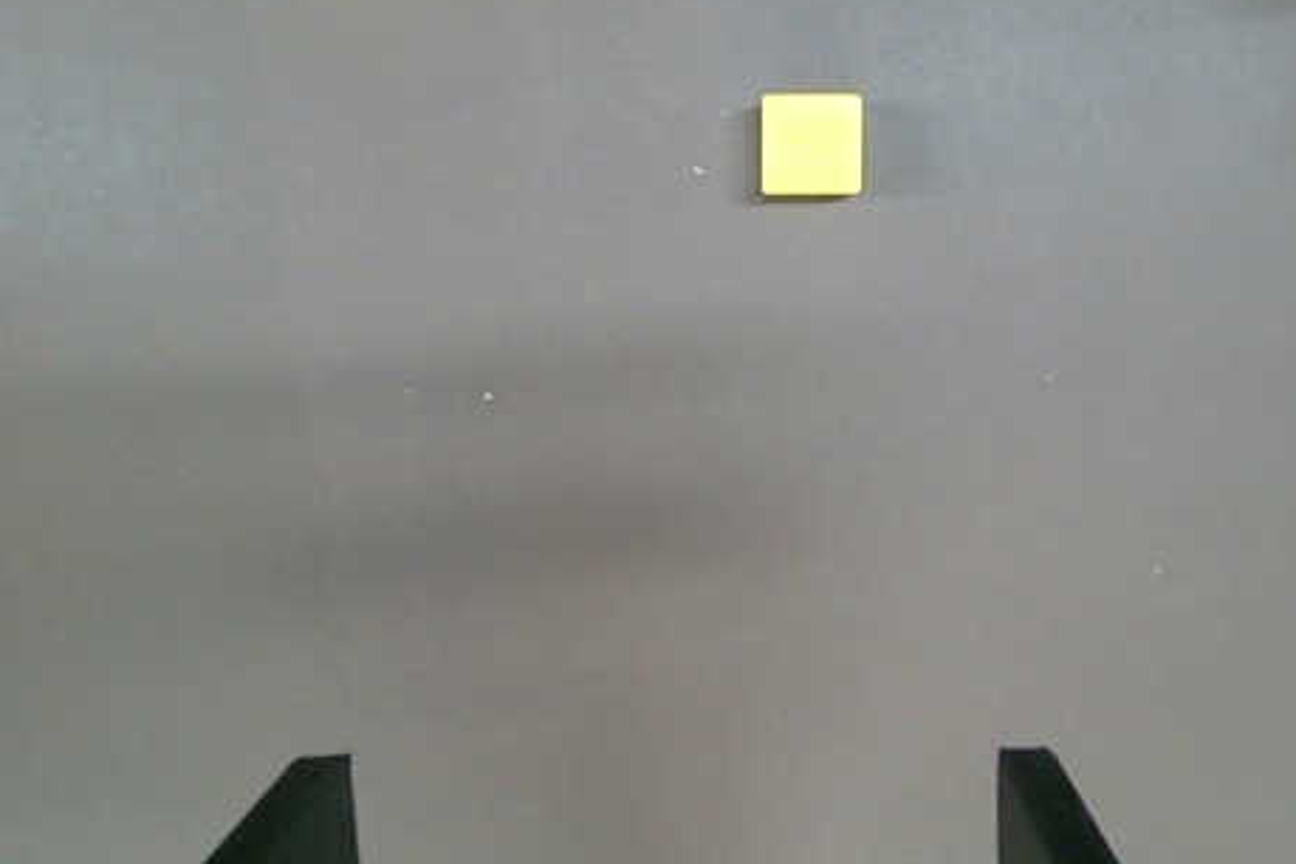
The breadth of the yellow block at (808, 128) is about 2.0 in.
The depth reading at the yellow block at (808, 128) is 21.7 in.
